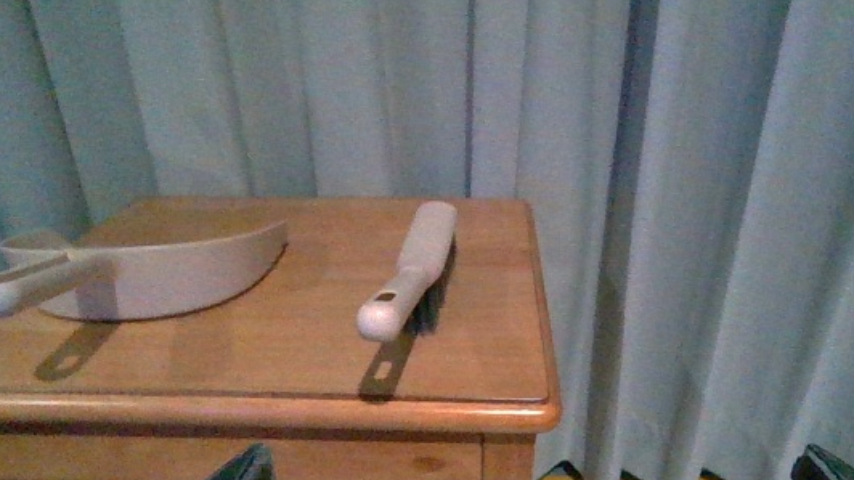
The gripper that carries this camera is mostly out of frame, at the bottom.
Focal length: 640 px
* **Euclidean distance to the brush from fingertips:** 328 millimeters
